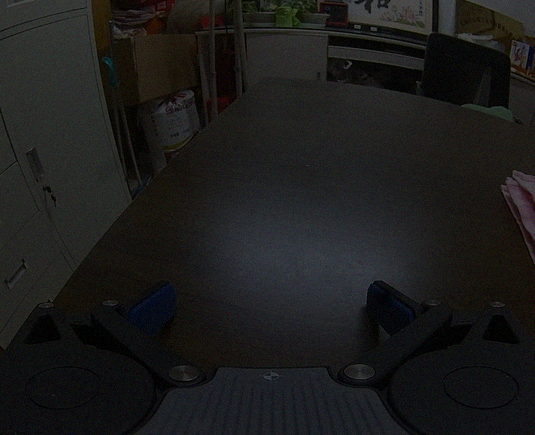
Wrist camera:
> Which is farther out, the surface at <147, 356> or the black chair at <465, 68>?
The black chair at <465, 68>
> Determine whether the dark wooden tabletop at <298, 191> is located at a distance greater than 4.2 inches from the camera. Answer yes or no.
Yes
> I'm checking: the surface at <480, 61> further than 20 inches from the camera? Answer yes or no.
Yes
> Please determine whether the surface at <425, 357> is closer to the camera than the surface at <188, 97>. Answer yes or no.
Yes
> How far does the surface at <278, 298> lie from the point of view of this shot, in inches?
6.2 inches
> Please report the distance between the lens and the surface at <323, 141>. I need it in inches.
12.1 inches
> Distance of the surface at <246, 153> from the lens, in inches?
11.4 inches
